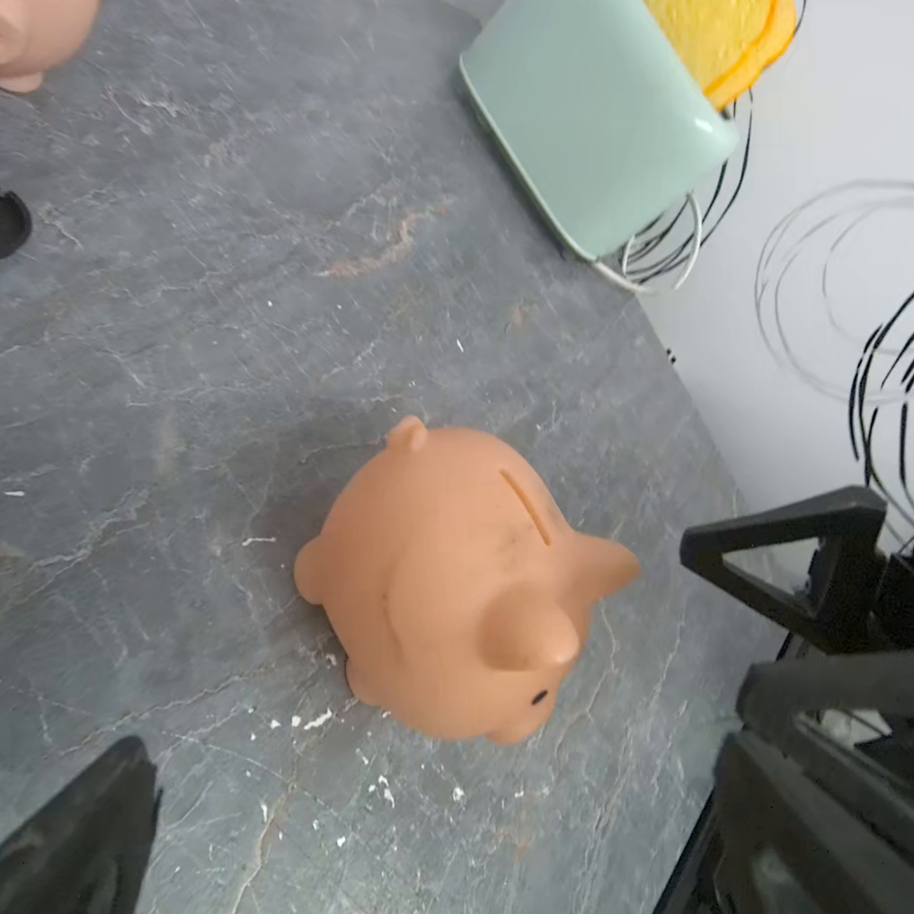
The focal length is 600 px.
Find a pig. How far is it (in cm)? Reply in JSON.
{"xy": [453, 578], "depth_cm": 21.0}
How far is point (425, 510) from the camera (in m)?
0.219
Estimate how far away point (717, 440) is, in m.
0.693
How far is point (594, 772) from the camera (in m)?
0.336
